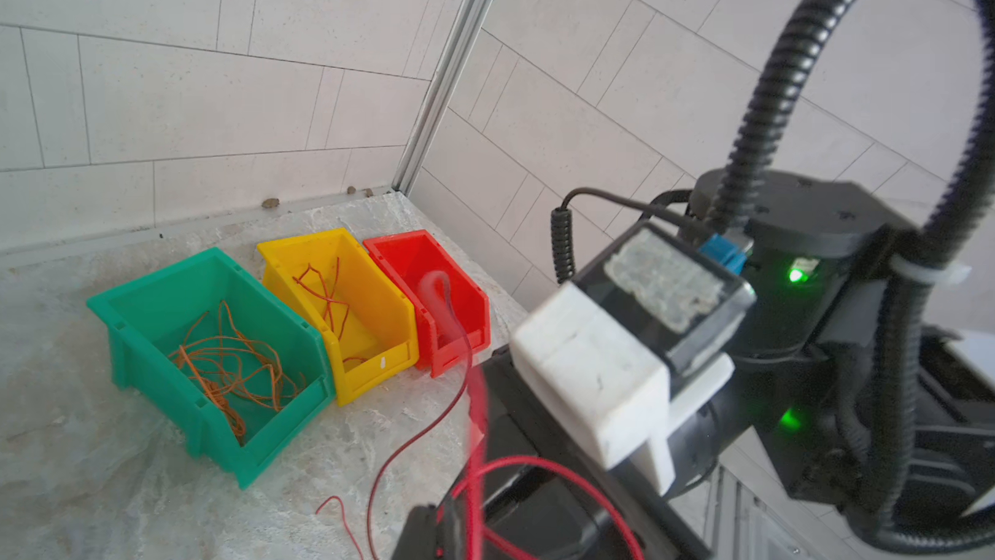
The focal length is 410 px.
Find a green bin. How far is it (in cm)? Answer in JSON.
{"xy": [149, 312], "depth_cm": 36.4}
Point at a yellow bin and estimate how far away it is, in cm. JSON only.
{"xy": [325, 276], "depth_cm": 52.3}
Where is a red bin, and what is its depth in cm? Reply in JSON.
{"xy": [407, 253], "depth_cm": 58.1}
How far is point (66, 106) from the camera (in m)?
0.385
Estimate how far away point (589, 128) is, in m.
0.631
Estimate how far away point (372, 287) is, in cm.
49.2
